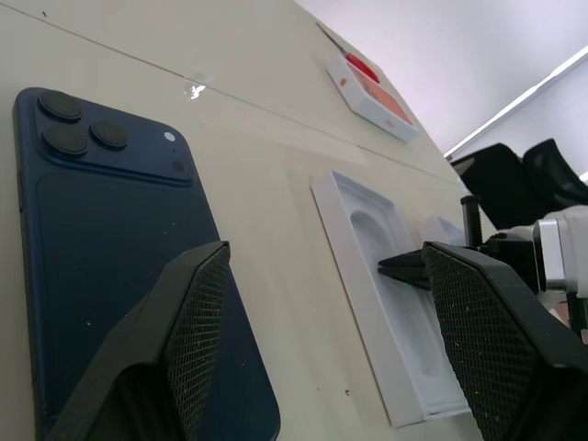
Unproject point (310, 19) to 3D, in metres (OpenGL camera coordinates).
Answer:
(0.032, 0.380, -0.658)

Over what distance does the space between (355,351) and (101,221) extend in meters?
0.15

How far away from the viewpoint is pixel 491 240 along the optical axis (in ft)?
0.89

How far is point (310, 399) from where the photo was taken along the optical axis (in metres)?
0.16

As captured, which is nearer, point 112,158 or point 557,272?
point 112,158

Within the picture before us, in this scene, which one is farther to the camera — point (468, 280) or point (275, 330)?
point (275, 330)

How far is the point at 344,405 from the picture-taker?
176 millimetres

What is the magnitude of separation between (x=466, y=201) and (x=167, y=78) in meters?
0.25

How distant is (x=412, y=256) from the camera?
26.4 centimetres

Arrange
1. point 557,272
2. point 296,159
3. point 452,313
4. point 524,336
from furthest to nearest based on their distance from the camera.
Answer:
point 296,159
point 557,272
point 452,313
point 524,336

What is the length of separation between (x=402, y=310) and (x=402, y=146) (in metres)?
0.38

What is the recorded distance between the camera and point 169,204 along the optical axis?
0.16m

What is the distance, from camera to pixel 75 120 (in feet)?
0.49

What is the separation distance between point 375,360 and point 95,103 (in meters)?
0.20

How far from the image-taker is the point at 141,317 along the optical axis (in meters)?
0.07

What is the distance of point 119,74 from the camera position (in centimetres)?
20.3

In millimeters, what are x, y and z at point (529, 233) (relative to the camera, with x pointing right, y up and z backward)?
(168, -5, -256)

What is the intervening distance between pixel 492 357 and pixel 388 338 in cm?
14.6

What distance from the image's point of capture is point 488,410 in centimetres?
7.1

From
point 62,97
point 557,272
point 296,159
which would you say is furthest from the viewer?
point 296,159

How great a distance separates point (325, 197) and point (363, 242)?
48 mm

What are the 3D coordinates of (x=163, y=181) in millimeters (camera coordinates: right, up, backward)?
(-60, 21, -168)

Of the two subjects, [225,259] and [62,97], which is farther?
[62,97]
